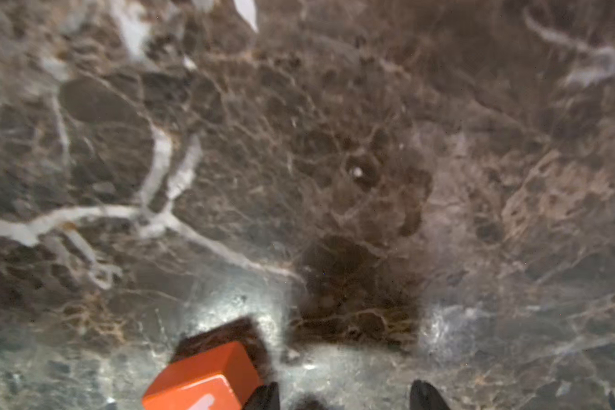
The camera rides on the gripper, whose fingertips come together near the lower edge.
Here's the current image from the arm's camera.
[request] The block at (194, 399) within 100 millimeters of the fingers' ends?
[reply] yes
